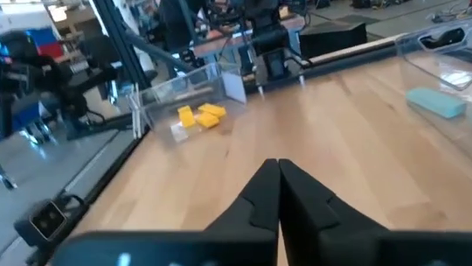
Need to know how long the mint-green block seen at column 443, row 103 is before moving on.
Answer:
9.6 cm
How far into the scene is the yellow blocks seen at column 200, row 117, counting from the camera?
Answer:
65.1 cm
